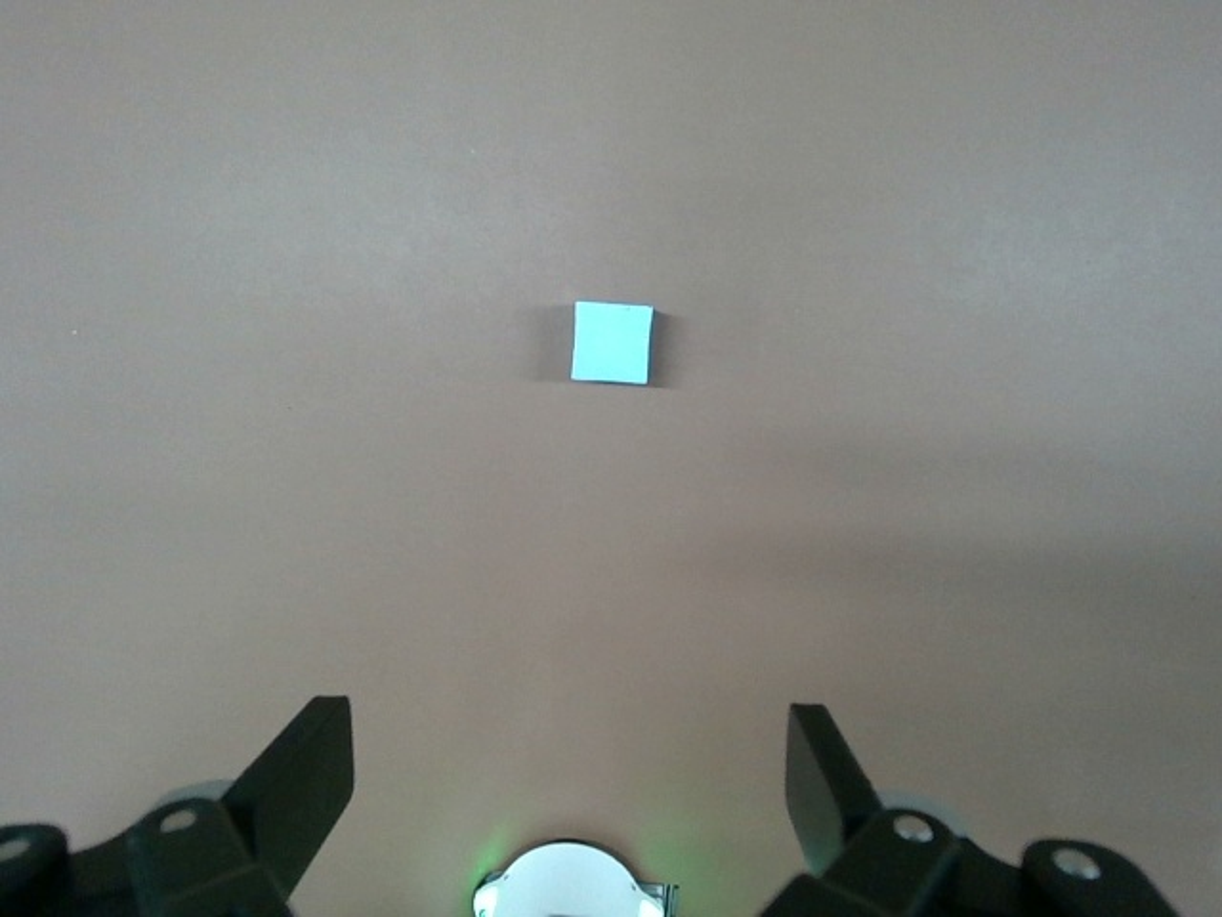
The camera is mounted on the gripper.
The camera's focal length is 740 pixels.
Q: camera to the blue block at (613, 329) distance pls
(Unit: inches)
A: About 22.2 in.
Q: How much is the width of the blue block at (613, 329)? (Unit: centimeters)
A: About 5.5 cm.
